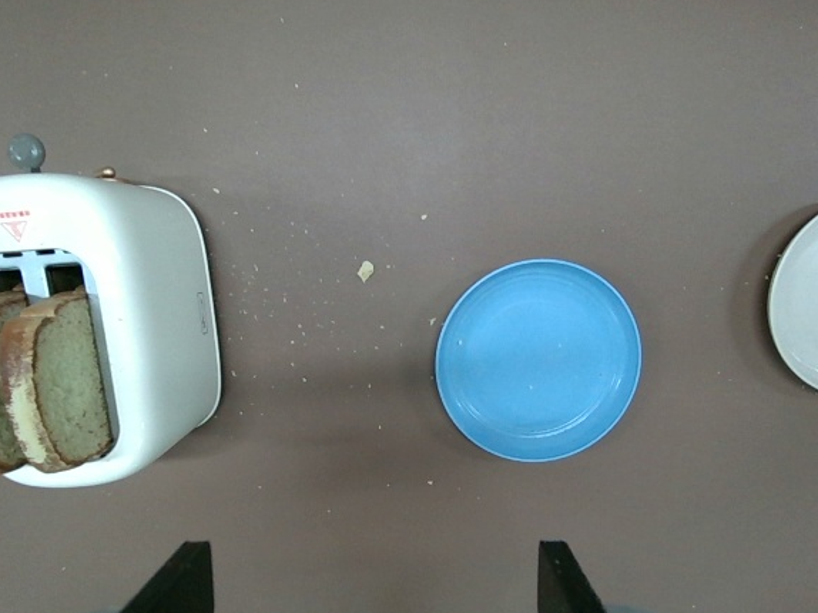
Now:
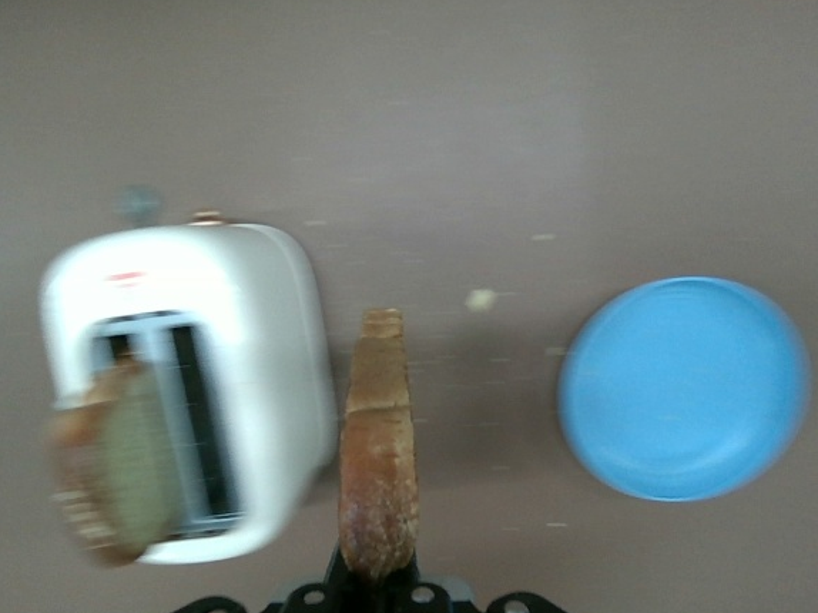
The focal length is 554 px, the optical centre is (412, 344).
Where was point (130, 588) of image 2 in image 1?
[21, 534]
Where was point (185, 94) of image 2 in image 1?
[95, 60]
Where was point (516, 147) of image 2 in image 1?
[403, 134]
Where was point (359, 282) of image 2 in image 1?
[255, 249]
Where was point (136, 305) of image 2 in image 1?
[22, 243]
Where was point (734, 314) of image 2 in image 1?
[588, 296]
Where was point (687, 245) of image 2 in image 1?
[551, 233]
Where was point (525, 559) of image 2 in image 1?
[401, 513]
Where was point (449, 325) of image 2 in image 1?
[337, 293]
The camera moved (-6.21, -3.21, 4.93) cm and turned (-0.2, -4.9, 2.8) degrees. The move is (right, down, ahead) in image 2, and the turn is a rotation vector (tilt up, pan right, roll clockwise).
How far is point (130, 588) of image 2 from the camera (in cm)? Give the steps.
In image 1: (21, 534)
Lens distortion: small
Corrected for the turn = (21, 534) rotated by (0.2, 4.9, -2.8) degrees = (97, 539)
Parallax in y = 539 - 588 = -49 px
Pixels from centre = 539 - 344 = 195 px
Depth = (focal length * move down - pixels from centre * move ahead) / parallax = (554 * (-3.21) - 195 * 4.93) / (-49) = (-1778.34 - 961.35) / (-49) = -2739.69 / (-49) = 55.9 cm
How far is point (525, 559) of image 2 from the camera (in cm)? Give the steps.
In image 1: (401, 513)
Lens distortion: small
Corrected for the turn = (401, 513) rotated by (0.2, 4.9, -2.8) degrees = (457, 511)
Parallax in x = 457 - 525 = -68 px
Pixels from centre = 457 - 412 = 45 px
Depth = (focal length * move right - pixels from centre * move ahead) / parallax = (554 * (-6.21) - 45 * 4.93) / (-68) = (-3440.34 - 221.85) / (-68) = -3662.19 / (-68) = 53.9 cm
